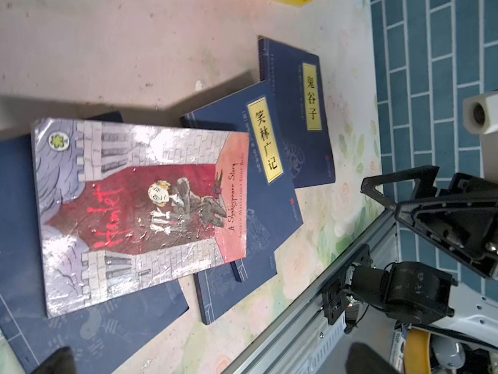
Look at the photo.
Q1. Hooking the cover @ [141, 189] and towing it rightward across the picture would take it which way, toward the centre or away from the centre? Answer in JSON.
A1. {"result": "toward the centre"}

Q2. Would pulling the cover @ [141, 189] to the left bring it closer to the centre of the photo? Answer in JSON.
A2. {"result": "no"}

